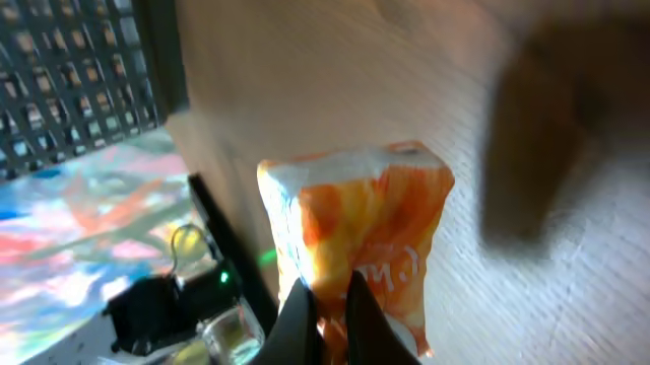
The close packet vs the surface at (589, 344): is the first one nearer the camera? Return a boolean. true
